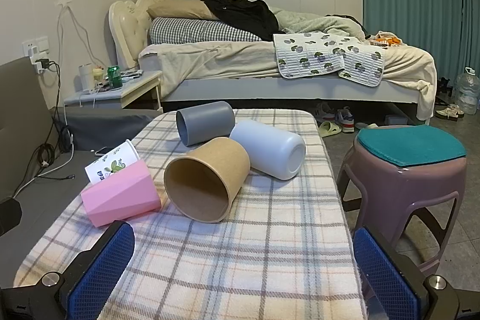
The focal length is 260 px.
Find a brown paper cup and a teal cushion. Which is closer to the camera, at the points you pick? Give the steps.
Brown paper cup: pixel (203, 181), depth: about 36.8 cm
Teal cushion: pixel (405, 147), depth: about 52.8 cm
Compare the depths: 36.8 < 52.8
Closer: brown paper cup
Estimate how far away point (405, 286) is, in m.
0.063
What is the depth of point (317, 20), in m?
1.687
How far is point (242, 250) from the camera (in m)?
0.266
